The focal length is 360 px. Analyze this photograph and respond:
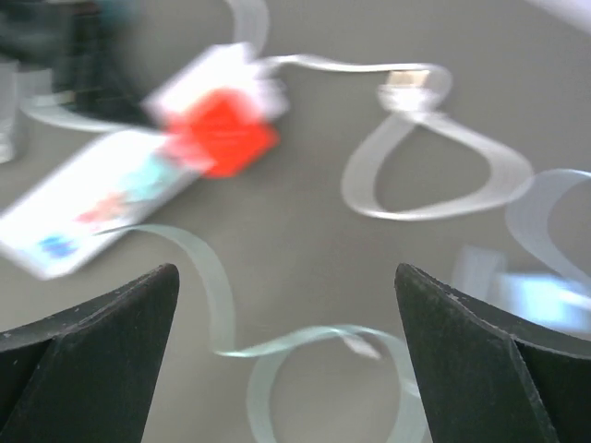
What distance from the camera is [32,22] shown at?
27.8cm

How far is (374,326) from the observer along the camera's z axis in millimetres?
339

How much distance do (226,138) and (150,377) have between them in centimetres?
22.9

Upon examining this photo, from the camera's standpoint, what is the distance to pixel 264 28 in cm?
44.1

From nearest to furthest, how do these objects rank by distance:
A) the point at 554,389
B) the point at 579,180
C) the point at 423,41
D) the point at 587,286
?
the point at 554,389 < the point at 587,286 < the point at 579,180 < the point at 423,41

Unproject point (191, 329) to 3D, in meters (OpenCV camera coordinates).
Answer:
(-0.106, 0.107, 0.367)

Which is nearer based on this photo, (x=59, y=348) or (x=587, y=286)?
(x=59, y=348)

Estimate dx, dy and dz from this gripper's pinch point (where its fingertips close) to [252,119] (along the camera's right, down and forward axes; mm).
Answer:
(-34, -111, 165)

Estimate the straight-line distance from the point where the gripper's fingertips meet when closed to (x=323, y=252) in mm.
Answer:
216

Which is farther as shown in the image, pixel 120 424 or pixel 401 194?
pixel 401 194

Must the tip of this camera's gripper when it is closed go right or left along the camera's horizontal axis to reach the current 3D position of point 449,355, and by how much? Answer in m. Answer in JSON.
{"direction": "right", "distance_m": 0.046}

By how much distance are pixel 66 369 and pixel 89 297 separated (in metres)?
0.369

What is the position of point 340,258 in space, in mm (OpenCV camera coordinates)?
(44, 34, 359)

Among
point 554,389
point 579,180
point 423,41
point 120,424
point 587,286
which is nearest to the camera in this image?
point 554,389

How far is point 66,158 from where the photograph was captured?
44.4 cm

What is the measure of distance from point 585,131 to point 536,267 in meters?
0.145

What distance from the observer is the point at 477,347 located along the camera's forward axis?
0.085 meters

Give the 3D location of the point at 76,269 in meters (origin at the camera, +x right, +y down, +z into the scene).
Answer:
(-0.247, 0.050, 0.404)

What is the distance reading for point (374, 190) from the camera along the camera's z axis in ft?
1.212

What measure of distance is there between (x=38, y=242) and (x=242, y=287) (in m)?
0.210

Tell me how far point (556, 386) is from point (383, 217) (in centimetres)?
30.6

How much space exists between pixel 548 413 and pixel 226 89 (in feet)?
0.995

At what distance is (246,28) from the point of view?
17.52 inches

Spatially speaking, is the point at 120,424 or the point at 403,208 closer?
the point at 120,424

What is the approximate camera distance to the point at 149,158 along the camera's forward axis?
0.353 m

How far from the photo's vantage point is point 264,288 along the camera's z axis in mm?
365

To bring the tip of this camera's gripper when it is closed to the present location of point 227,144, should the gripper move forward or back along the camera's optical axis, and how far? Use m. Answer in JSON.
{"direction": "forward", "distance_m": 0.165}
